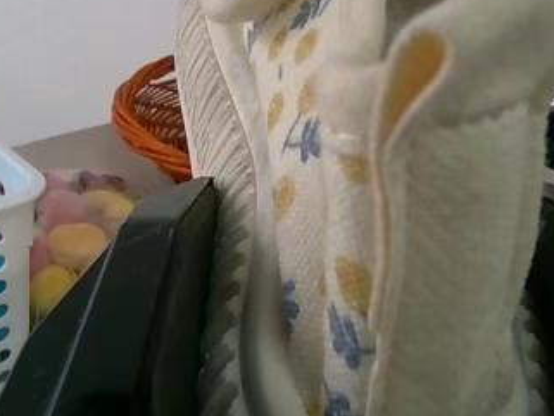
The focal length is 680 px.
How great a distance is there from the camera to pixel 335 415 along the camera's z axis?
64 mm

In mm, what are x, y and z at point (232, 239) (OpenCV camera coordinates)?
(-5, 4, 85)

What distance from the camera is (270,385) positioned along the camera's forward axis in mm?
70

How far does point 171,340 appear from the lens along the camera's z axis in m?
0.066

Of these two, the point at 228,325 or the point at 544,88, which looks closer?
the point at 544,88

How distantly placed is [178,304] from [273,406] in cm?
1.4

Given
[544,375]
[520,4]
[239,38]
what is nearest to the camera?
[520,4]

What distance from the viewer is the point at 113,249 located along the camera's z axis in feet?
0.246

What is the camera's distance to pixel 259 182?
8.3 cm

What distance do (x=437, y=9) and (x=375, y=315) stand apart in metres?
0.026

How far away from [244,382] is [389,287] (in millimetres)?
23

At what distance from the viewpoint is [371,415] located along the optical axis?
0.062 m

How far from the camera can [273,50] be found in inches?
3.30

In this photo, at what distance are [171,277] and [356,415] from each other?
0.89 inches

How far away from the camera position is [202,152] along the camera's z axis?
109 mm

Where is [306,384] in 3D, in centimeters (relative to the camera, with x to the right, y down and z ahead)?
(0.3, 1.7, 6.7)

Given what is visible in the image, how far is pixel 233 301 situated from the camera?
0.257ft

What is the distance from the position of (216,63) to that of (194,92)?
1.2 centimetres

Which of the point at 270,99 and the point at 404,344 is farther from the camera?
the point at 270,99

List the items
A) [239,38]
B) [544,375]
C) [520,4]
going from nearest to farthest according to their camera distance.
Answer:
[520,4] < [544,375] < [239,38]

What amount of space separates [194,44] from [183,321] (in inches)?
2.45

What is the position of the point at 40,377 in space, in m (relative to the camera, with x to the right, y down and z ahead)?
(-0.021, 0.015, 0.062)

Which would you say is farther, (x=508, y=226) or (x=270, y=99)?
(x=270, y=99)
